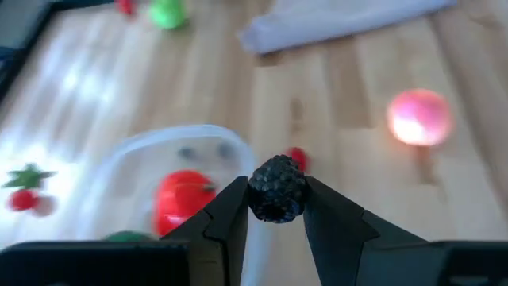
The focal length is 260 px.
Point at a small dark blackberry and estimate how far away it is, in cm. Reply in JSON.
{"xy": [278, 185], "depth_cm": 9.5}
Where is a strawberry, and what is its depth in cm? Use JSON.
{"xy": [24, 201], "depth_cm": 29.2}
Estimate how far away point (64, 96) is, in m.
0.383
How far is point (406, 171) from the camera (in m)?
0.239
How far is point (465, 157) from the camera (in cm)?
23.5
